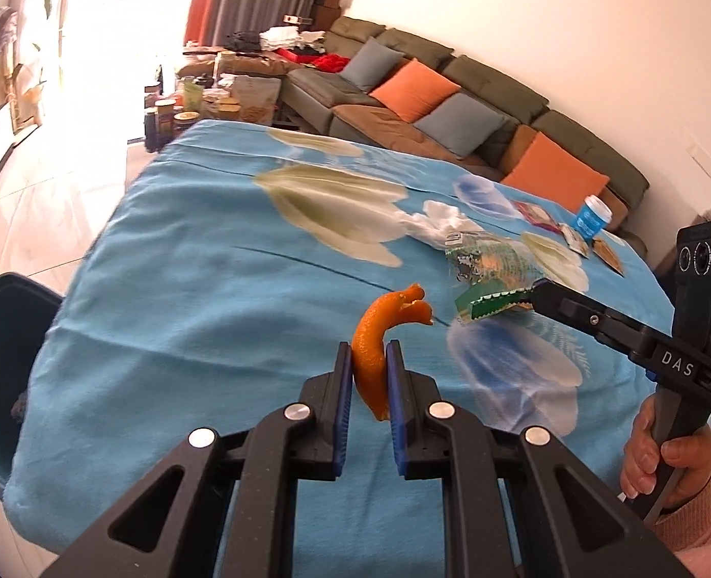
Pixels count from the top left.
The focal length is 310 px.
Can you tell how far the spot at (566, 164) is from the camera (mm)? Approximately 1132 mm.
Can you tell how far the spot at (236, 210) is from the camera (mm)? Approximately 242 mm.
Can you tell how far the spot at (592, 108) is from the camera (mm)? Approximately 1140 mm.
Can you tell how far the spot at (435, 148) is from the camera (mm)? Approximately 1407 mm.
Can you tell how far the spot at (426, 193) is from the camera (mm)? Approximately 356 mm.
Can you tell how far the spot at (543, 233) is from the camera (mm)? Approximately 399 mm.
